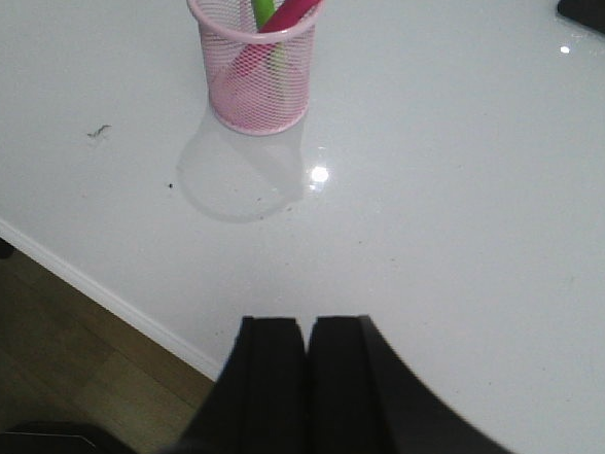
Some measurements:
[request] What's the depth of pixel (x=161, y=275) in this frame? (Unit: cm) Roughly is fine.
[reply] 33 cm
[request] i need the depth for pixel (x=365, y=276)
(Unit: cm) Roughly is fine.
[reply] 34 cm
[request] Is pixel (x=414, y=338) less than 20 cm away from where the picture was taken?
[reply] no
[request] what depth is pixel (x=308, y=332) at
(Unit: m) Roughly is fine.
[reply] 0.32 m
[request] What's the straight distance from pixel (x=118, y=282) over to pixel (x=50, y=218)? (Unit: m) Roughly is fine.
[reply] 0.07 m
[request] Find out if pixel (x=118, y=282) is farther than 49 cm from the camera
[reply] no
